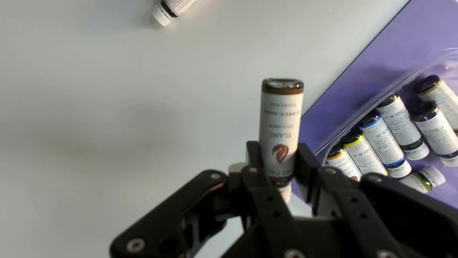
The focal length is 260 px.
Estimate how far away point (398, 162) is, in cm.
28.5
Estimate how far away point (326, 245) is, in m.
0.084
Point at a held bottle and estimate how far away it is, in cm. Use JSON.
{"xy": [280, 121], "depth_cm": 14.5}
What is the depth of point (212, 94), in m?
0.314
